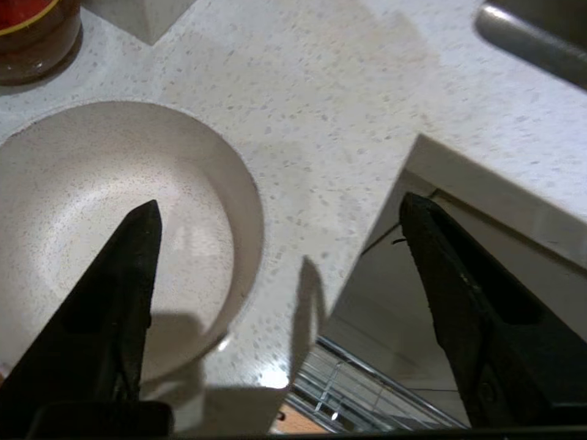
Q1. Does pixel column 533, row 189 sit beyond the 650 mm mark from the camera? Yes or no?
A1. no

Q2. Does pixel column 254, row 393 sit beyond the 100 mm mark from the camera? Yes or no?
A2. yes

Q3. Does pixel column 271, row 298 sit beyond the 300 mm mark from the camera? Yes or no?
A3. no

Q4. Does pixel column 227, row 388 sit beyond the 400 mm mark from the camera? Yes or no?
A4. no

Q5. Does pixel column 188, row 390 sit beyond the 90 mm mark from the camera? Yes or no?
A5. yes

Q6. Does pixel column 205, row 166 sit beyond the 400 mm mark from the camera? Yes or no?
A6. no

